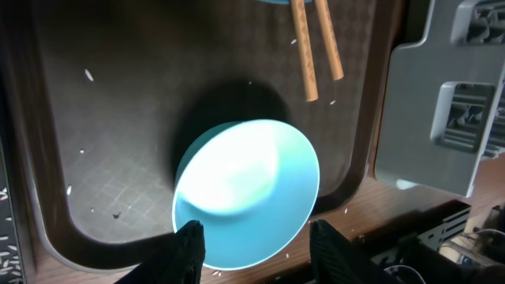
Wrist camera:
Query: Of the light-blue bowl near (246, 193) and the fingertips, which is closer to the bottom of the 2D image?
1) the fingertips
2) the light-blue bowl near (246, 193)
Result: 1) the fingertips
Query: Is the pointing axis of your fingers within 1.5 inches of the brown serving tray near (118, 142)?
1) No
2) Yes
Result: 1) No
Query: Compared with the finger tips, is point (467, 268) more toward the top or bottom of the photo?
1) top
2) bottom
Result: 2) bottom
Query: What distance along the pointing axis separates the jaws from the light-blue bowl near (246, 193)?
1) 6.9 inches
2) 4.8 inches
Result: 2) 4.8 inches
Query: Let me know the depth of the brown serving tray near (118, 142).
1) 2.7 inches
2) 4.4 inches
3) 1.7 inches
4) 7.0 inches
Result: 4) 7.0 inches
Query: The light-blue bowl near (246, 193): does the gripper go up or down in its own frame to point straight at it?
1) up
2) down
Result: 2) down
